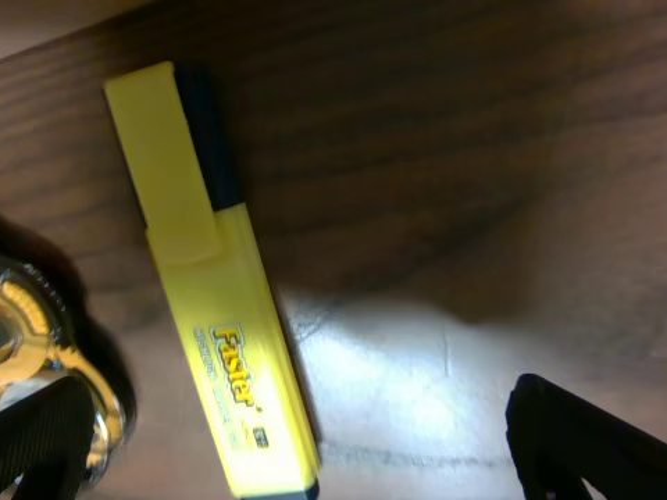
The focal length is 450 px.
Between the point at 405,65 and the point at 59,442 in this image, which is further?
the point at 405,65

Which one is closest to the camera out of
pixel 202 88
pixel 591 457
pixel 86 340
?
pixel 591 457

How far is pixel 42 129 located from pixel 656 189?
150 mm

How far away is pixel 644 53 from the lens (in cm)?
10.1

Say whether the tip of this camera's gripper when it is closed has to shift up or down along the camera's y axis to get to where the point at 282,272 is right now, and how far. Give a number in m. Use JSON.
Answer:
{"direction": "up", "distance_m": 0.028}

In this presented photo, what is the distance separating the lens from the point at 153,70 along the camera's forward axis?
0.093m

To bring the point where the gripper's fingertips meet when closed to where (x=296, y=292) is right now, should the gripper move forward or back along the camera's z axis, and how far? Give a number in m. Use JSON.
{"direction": "forward", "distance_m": 0.023}

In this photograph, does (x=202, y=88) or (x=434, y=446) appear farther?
(x=434, y=446)

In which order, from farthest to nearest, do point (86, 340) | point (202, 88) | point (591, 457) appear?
1. point (86, 340)
2. point (202, 88)
3. point (591, 457)

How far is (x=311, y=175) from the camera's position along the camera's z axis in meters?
0.110

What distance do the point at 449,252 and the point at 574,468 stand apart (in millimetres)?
52

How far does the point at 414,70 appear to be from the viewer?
10.4 cm

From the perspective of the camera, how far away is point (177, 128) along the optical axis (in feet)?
0.315

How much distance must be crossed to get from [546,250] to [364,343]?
1.98 inches

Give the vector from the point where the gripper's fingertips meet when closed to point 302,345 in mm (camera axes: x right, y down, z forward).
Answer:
(0, -9, 27)

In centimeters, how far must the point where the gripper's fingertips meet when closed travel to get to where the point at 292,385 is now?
2.1

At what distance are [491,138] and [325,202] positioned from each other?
0.041 m

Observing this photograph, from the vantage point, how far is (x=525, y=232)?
112 millimetres

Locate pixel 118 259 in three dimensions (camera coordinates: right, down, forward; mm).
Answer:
(-58, 2, 117)

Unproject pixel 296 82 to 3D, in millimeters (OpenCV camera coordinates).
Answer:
(-9, -39, 105)

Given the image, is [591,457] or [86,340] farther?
[86,340]

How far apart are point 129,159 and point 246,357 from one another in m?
0.054

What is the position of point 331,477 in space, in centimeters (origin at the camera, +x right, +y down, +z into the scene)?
(-0.1, 6.6, 13.1)

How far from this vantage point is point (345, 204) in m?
0.112

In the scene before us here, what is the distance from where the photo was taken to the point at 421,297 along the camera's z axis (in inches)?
4.60

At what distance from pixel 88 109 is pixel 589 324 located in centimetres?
13.6

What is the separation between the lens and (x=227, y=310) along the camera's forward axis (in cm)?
10.6
